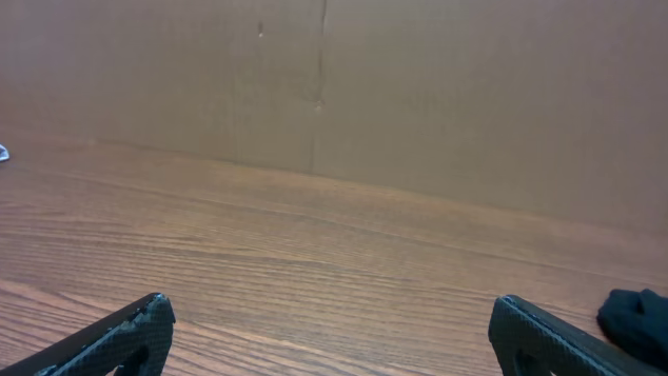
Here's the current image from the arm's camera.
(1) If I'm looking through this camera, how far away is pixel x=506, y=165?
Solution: 23.3 inches
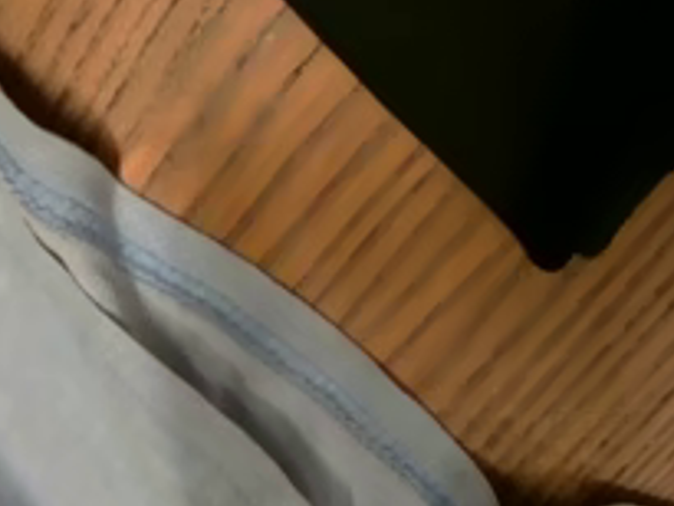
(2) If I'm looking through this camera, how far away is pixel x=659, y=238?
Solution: 7.9 inches
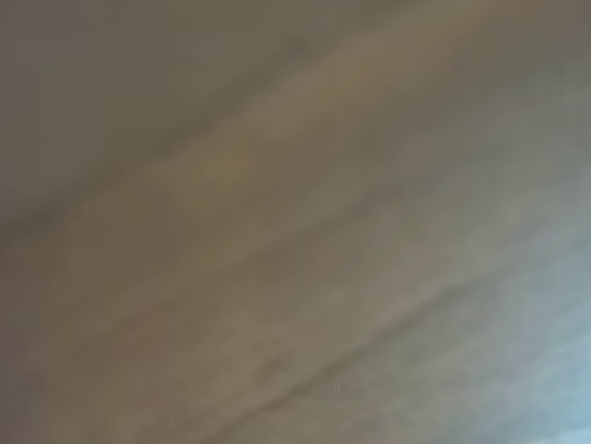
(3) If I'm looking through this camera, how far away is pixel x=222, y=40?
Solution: 21.9 inches
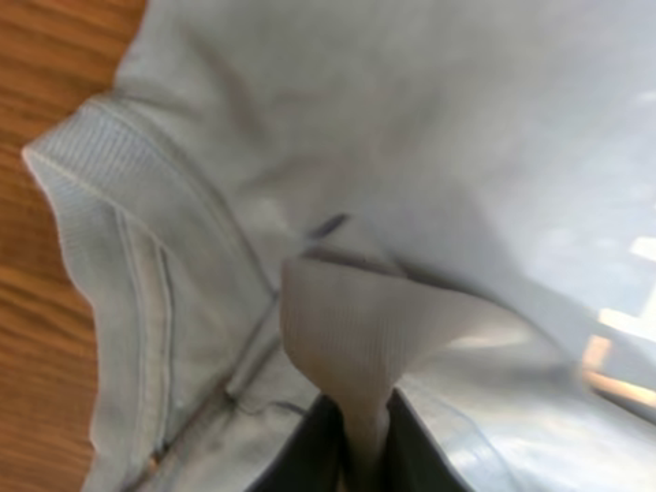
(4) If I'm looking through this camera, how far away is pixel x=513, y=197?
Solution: 4.9 inches
